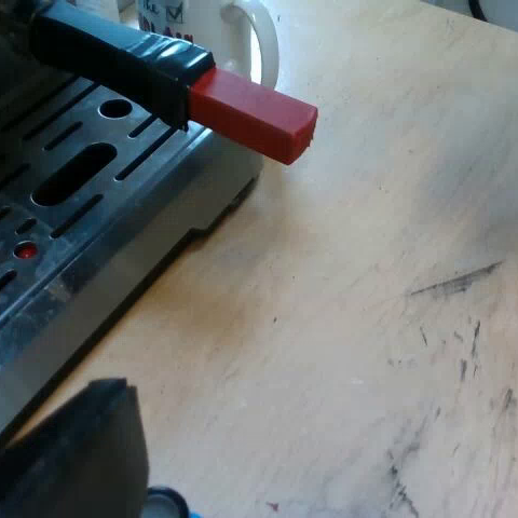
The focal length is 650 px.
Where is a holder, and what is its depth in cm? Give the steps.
Position in the image: (250, 112)
Endpoints: (151, 112), (186, 41)
Size in the image = sqrt((186 - 151)**2 + (112 - 41)**2) = 79 px
Actual size ~ 3.0 cm
Depth = focal length * actual size / size in the image = 650 * 3.0 / 79 = 24.7 cm
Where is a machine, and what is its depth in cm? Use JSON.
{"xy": [68, 227], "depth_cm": 32.6}
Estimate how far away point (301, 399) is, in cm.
33.7
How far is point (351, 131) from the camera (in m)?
0.486
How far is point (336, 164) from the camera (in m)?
0.460
